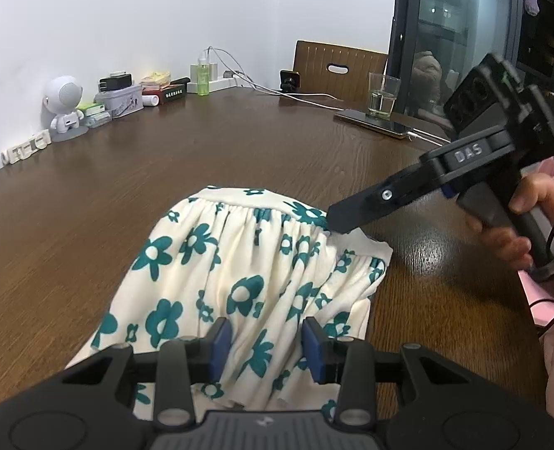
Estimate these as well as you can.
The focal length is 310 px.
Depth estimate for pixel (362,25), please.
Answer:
120.9 centimetres
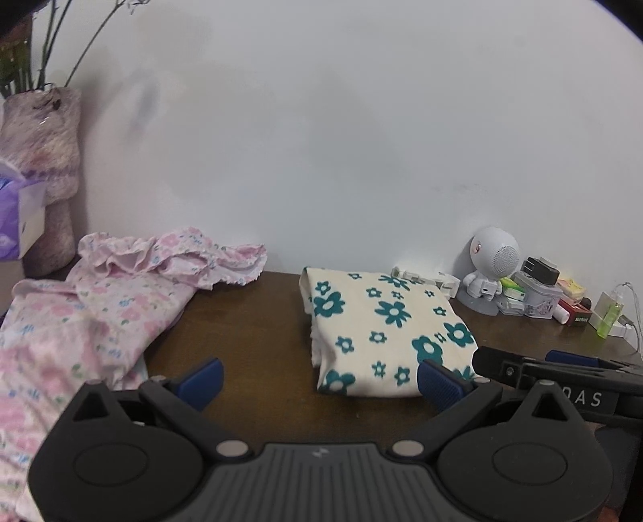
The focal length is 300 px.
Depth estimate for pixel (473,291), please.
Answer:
42.5 centimetres
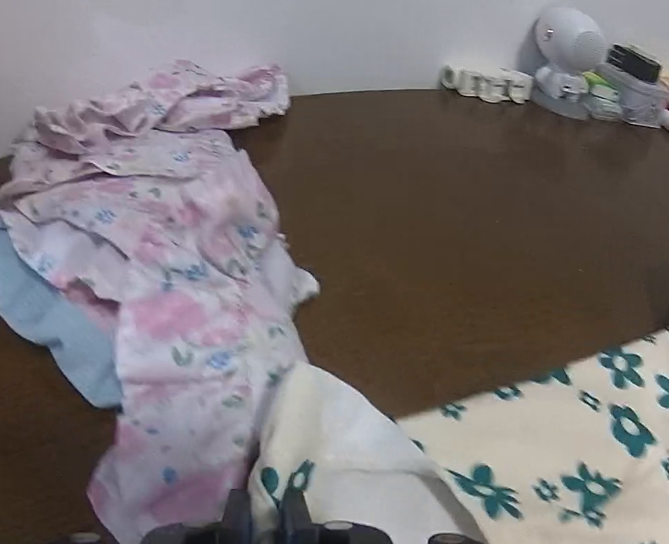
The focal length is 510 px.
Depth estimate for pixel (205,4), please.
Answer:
40.0 centimetres
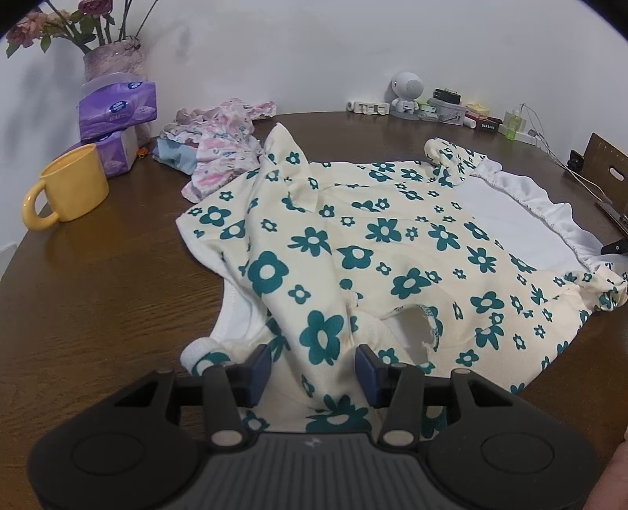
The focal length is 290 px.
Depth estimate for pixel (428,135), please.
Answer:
53.0 centimetres
